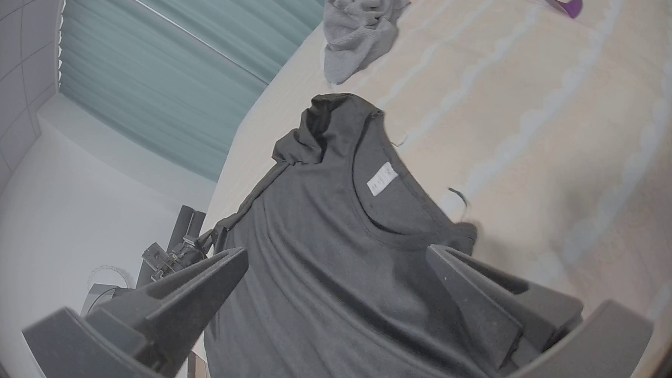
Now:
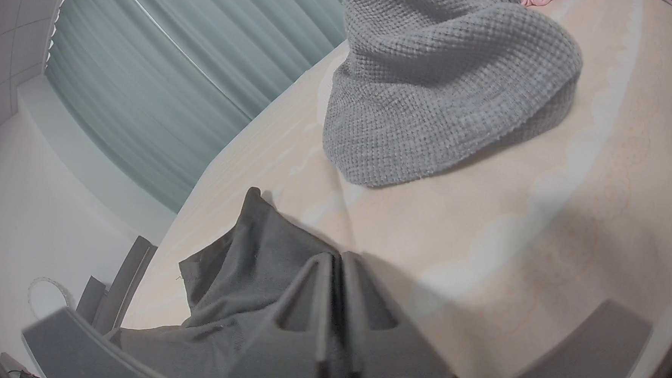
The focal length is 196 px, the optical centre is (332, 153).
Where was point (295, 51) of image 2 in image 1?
[295, 19]
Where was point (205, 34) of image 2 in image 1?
[214, 19]
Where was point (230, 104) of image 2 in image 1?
[246, 74]
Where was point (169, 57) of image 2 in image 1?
[184, 45]
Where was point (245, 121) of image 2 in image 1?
[262, 86]
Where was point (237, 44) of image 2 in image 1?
[244, 23]
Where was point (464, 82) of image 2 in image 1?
[355, 48]
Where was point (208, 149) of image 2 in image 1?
[233, 117]
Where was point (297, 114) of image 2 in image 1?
[309, 68]
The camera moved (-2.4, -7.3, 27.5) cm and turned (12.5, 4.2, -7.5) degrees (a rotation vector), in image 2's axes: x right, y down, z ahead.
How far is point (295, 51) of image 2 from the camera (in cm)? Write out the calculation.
In image 1: (295, 19)
Lens distortion: too large to triangulate
Estimated depth ≈ 119.3 cm
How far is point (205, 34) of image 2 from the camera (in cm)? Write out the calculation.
In image 1: (214, 19)
Lens distortion: too large to triangulate
Estimated depth ≈ 104.9 cm
